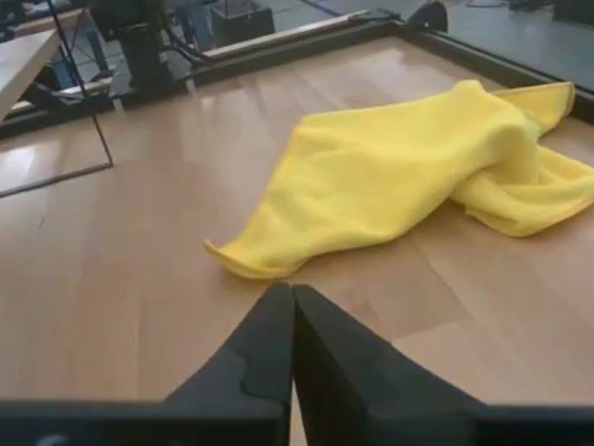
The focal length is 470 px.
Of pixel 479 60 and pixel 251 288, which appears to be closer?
pixel 251 288

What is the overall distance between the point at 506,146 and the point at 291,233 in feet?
0.507

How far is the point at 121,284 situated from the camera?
13.17 inches

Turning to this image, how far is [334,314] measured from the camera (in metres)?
0.090

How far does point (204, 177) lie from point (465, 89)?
0.240 metres

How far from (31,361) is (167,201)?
7.34 inches

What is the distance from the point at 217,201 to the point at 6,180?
29.6cm

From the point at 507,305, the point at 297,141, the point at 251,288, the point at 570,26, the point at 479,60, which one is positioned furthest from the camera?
the point at 570,26

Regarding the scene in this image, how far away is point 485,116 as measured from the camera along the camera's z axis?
1.197ft

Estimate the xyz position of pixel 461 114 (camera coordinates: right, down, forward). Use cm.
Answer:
(12.8, -8.6, 39.1)

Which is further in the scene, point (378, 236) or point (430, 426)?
point (378, 236)

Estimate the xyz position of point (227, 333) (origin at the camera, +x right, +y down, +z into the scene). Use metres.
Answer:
(-0.042, 0.067, 0.282)

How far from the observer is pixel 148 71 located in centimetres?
66.2

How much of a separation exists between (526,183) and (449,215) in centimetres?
5.2

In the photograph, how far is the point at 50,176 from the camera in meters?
0.510

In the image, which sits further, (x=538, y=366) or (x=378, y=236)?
(x=378, y=236)

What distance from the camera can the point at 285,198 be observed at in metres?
0.379

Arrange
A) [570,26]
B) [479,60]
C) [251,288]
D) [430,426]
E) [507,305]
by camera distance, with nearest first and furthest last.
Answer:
[430,426] < [507,305] < [251,288] < [479,60] < [570,26]

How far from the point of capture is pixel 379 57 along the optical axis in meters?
0.657

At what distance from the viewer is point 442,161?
327mm

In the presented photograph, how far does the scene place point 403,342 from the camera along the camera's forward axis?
0.856 feet

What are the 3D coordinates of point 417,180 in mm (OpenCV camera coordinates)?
(80, -28, 330)
